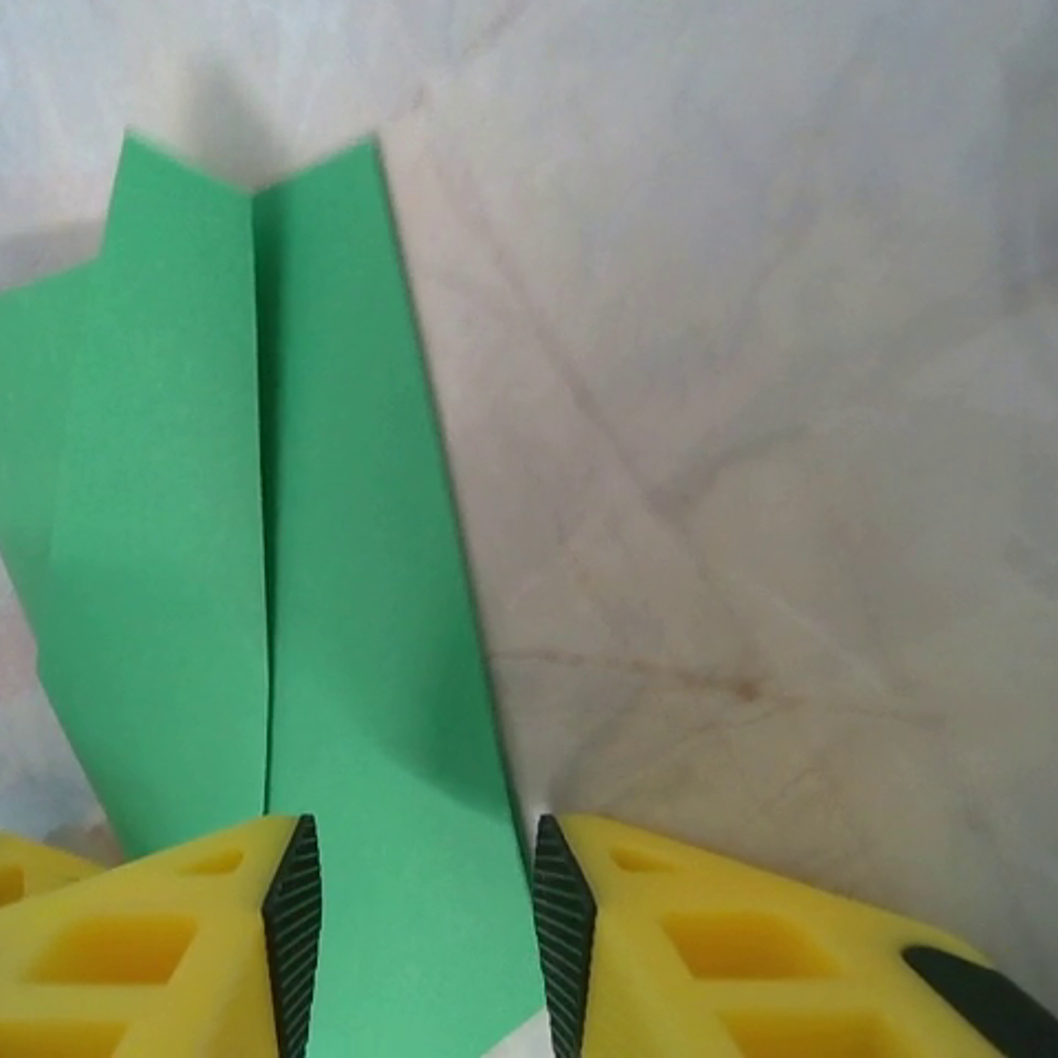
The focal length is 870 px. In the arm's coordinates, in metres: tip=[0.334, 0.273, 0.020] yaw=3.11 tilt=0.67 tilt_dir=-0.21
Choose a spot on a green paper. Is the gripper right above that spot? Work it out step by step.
Green paper: pixel (386, 750)
Where the gripper would land: (471, 818)
Error right in the image ≈ -0.012 m
Error up in the image ≈ 0.005 m
Image right, in the arm's axes = (cos(yaw), sin(yaw)) = (cos(3.11), sin(3.11)) = (-1.000, 0.032)
Image up, in the arm's axes = (-sin(yaw), cos(yaw)) = (-0.032, -1.000)
Move = error right × image right + error up × image up = -0.012 × (-1.000, 0.032) + 0.005 × (-0.032, -1.000) = (0.012, -0.005) m
Goal = tip + move = (0.334, 0.273) + (0.012, -0.005) = (0.346, 0.268) m
Length of the move = √(0.012² + (-0.005)²) = 0.013 m
Lined up (within 0.02 m)? 0.013 < 0.02, so yes
